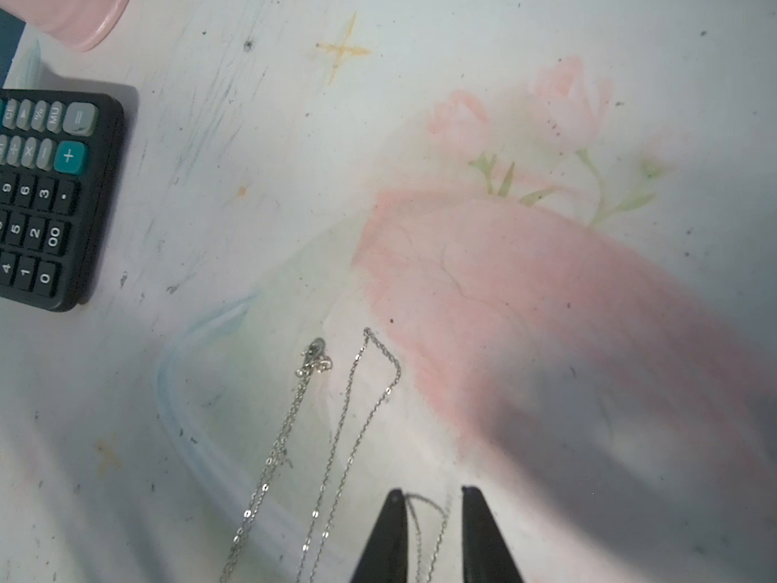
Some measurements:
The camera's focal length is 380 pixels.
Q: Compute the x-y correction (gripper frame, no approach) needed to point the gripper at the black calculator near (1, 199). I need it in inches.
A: left: 9.9 inches and up: 1.3 inches
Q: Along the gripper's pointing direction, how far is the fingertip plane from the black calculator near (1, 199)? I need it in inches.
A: approx. 6.2 inches
